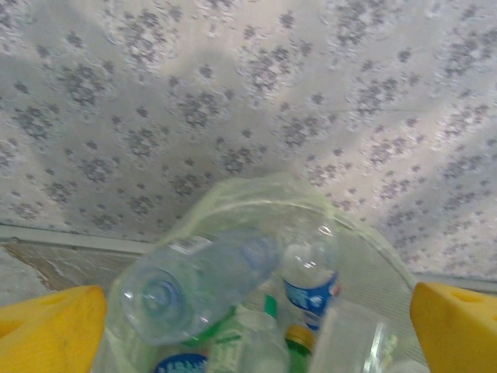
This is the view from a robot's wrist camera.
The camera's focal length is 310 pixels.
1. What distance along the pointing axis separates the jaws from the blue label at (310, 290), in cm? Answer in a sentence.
Ignoring sideways offset, the blue label at (310, 290) is ahead of the fingertips along the gripper's pointing direction by 15 cm.
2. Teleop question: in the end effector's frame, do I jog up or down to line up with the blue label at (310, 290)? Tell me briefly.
Move down.
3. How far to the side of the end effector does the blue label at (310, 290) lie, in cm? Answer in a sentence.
The lateral shift required before the jaws line up with the blue label at (310, 290) is 5 cm to the right.
